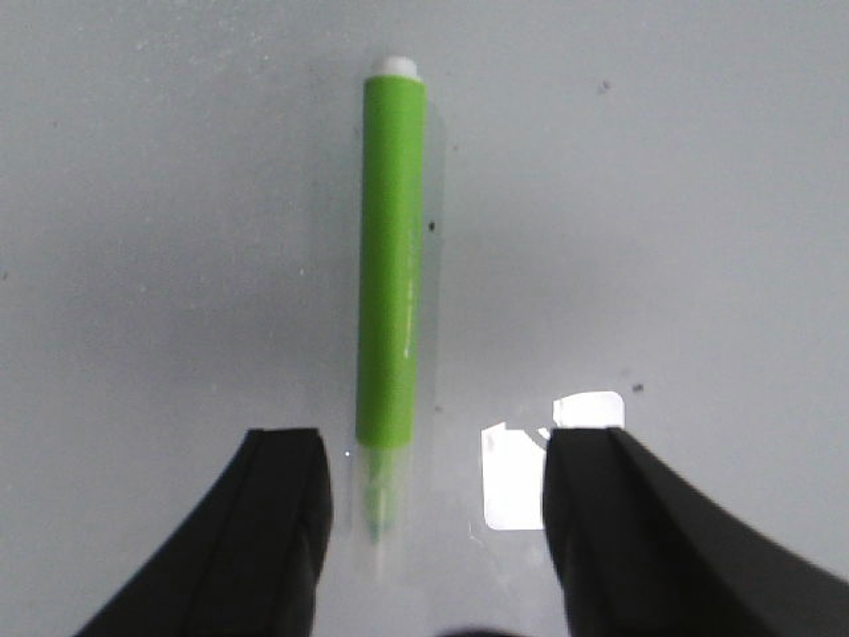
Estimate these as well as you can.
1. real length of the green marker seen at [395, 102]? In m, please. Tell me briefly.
I make the green marker seen at [395, 102] about 0.134 meters.
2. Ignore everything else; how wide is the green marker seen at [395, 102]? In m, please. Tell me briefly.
Roughly 0.016 meters.
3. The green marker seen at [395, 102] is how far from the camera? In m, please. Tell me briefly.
0.173 meters, roughly.
